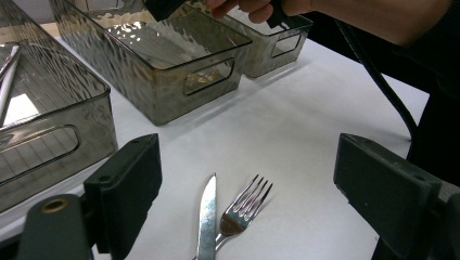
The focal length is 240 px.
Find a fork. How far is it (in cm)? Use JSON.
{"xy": [242, 211], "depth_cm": 21.8}
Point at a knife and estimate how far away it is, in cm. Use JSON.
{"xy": [206, 233], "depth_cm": 19.7}
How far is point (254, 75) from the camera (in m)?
0.386
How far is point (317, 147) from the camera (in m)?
0.303
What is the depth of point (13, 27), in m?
0.307
